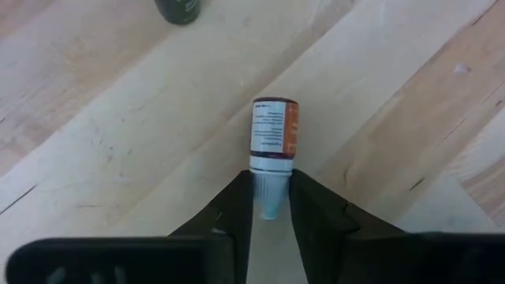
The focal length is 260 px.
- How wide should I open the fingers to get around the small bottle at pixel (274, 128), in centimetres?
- Approximately 1.7 cm
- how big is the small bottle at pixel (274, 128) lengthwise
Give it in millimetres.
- Approximately 48 mm
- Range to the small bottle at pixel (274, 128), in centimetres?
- Approximately 9.7 cm
